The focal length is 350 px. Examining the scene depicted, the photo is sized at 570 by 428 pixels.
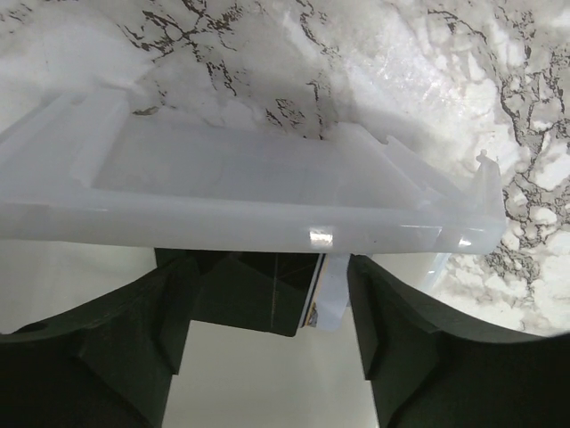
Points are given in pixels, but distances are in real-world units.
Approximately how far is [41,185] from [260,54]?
0.09 meters

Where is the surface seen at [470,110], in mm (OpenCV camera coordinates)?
(83, -49, 157)

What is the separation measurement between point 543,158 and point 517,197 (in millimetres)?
24

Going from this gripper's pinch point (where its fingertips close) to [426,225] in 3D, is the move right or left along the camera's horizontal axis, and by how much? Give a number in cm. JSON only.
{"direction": "right", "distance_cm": 4.3}

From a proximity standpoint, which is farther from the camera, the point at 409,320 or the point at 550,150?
the point at 550,150

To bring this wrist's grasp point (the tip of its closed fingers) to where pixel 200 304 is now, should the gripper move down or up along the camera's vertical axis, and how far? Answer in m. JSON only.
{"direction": "down", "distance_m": 0.020}

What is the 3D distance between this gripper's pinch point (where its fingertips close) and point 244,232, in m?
0.07

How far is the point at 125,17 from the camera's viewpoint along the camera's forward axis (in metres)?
0.11

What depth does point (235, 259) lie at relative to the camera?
0.468 ft

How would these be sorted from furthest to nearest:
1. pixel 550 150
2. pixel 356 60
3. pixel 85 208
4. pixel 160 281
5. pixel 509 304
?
pixel 509 304 → pixel 550 150 → pixel 356 60 → pixel 160 281 → pixel 85 208

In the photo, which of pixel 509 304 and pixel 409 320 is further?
pixel 509 304

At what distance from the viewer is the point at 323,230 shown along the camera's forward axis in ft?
0.28

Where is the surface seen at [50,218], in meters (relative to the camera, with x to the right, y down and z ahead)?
(-0.051, 0.000, 0.074)

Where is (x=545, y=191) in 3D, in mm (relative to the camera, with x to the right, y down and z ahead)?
(147, -15, 196)

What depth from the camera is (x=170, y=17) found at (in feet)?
0.38

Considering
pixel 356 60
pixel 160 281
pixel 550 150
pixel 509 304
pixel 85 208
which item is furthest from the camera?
pixel 509 304

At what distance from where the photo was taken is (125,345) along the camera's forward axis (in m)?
0.09

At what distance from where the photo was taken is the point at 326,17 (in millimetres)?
124

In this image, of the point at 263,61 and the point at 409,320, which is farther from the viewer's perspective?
the point at 263,61

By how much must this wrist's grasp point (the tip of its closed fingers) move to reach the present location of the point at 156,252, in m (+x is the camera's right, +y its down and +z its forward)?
(-0.051, -0.004, 0.003)

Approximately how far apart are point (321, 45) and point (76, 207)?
10.1 cm

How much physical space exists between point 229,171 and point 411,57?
0.284 feet

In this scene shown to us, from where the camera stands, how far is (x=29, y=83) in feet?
0.38

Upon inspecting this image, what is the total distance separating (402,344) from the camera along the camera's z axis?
87 mm

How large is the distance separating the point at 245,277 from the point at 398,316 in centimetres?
7.6

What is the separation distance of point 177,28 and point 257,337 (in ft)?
0.57

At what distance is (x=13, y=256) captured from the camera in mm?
151
